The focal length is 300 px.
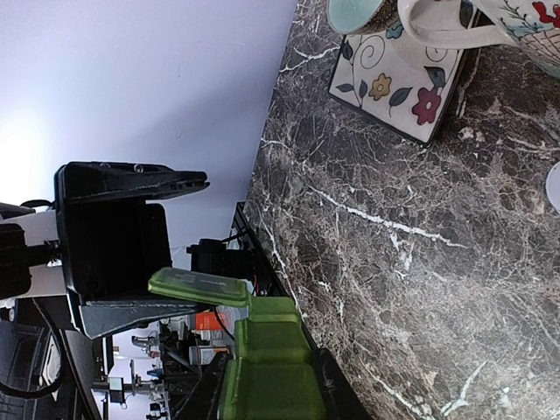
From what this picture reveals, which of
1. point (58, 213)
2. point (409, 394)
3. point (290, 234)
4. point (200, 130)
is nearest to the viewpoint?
point (58, 213)

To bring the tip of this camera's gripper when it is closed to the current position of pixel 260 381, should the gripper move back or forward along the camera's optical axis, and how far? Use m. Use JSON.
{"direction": "back", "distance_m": 0.021}

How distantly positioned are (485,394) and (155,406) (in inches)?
145.12

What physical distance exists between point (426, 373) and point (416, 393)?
0.088 ft

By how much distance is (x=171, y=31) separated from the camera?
54.4cm

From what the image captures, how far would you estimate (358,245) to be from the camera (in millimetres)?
348

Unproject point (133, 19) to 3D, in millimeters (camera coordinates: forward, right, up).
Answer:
(506, -296, 409)

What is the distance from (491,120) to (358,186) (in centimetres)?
18.5

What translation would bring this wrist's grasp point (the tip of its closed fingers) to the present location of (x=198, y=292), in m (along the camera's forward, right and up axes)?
(0.019, -0.029, 0.020)

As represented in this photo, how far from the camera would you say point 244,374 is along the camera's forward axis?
75mm

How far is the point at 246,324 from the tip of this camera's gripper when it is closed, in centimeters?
1.7

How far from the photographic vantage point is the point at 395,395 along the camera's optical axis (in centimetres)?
25.5

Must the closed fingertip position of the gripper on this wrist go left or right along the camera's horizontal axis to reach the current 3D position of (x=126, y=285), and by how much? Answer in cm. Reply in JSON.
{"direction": "left", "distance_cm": 8.5}

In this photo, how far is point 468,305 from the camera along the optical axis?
0.204 meters

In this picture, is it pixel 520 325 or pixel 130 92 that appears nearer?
pixel 520 325

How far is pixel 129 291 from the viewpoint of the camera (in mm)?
154

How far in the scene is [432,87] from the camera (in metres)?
0.240

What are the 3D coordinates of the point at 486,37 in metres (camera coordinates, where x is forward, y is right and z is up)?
(0.143, 0.146, 0.118)

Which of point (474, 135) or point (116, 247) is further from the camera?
point (474, 135)

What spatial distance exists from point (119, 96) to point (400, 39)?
1.871 feet

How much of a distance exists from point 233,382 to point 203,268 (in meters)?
0.488

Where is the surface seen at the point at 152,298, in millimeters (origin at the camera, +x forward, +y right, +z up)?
(117, -51, -38)

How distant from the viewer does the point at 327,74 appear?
434mm

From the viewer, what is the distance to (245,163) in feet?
2.452

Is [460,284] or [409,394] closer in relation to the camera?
[460,284]

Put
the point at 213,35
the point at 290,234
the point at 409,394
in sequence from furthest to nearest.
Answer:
1. the point at 213,35
2. the point at 290,234
3. the point at 409,394

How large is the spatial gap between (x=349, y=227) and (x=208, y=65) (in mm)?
481
